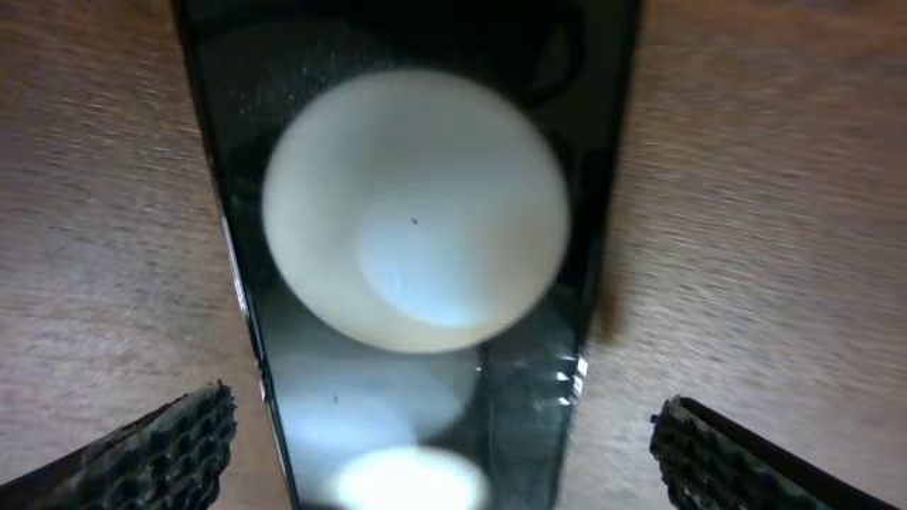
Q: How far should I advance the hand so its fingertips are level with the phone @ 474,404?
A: 0.010 m
